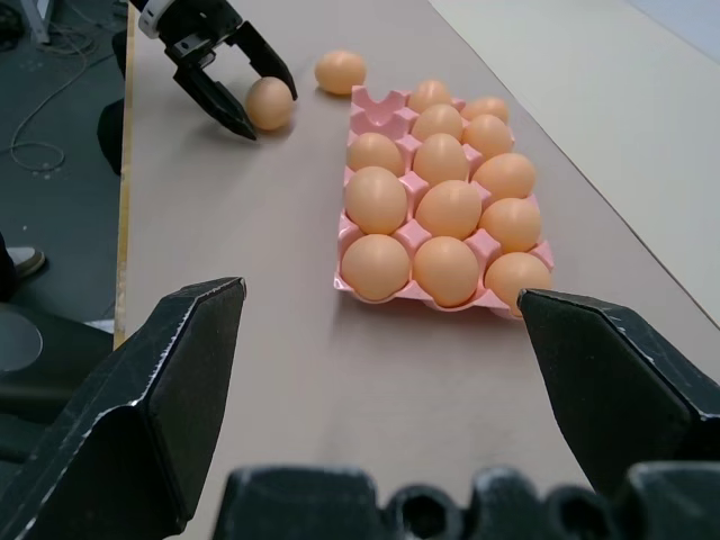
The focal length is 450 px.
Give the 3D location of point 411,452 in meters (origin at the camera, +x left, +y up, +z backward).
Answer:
(-0.027, -0.092, -0.222)

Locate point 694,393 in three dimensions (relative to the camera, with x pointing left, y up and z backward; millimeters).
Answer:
(-46, -17, -59)

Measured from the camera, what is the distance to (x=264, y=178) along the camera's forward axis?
1.127 feet

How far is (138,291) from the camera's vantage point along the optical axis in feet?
0.859

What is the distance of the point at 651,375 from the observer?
63 millimetres

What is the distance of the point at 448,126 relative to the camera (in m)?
0.343

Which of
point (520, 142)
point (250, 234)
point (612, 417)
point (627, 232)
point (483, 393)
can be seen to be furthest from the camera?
point (520, 142)

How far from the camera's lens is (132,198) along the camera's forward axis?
31.1 cm

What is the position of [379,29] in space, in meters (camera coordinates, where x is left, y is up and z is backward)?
(-0.029, 0.297, -0.552)

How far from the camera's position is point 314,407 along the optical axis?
0.231 meters

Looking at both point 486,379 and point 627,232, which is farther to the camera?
point 627,232

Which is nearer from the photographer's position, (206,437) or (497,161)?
(206,437)

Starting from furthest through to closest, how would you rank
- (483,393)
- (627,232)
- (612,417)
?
(627,232) > (483,393) > (612,417)

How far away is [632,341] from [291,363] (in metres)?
0.198

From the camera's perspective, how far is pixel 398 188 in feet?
0.923

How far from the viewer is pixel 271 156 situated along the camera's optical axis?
36.1 centimetres

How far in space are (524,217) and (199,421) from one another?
25.6cm

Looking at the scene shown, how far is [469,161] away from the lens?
13.22 inches

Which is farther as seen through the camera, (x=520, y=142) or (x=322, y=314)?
(x=520, y=142)

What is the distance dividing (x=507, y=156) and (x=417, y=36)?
31.4cm

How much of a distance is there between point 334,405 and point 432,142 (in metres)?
0.195

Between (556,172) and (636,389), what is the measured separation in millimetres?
371

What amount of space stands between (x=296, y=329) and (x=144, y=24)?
0.257m
